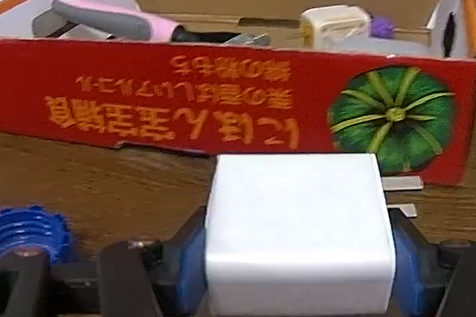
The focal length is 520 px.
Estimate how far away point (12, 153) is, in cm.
28.7
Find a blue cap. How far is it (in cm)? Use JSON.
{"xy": [8, 230], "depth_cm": 19.5}
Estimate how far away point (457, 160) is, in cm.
24.3
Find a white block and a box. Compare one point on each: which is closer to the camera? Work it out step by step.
White block: at (296, 230), depth ≈ 12.3 cm
Box: at (82, 87), depth ≈ 27.0 cm
Depths: 12.3 < 27.0
Closer to the camera: white block
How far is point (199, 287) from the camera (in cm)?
10.8
